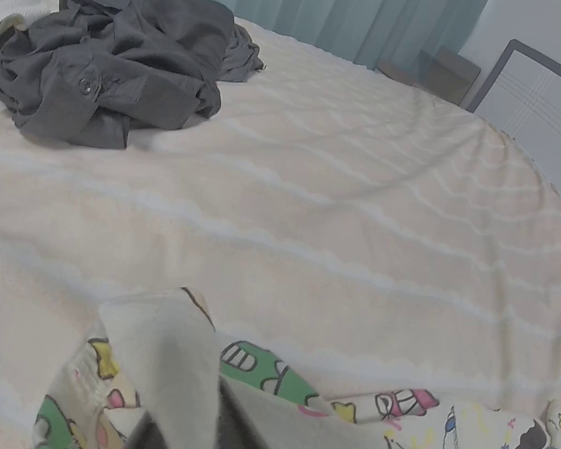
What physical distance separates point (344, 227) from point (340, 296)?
7.2 cm

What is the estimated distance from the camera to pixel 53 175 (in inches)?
6.26

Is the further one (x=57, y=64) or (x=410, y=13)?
(x=410, y=13)

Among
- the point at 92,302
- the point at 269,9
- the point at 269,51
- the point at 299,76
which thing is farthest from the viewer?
the point at 269,9

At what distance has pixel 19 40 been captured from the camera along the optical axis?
0.143 m

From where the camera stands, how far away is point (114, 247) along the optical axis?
149 mm

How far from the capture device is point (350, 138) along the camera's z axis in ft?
1.341

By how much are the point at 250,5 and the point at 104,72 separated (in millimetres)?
1231

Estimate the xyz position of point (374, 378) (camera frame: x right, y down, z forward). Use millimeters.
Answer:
(65, 97, 171)

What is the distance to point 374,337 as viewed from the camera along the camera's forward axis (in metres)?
0.194

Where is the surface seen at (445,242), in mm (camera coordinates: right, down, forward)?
(200, 20, 331)

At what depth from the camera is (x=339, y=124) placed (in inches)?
17.28

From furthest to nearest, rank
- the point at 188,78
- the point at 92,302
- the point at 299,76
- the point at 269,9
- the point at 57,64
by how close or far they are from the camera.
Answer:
the point at 269,9 > the point at 299,76 > the point at 188,78 > the point at 57,64 > the point at 92,302

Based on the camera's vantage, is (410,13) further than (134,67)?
Yes

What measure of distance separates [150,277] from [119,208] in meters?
0.059

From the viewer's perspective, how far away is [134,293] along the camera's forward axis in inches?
5.38

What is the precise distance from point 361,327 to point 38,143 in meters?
0.293

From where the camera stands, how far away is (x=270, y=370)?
0.117 meters

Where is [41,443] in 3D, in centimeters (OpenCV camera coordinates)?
(-7.6, 7.8, 5.7)

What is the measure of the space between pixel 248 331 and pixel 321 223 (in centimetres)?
12.2

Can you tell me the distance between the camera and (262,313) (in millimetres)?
168

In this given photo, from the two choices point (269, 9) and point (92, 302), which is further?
point (269, 9)

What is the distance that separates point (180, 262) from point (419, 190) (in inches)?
13.42
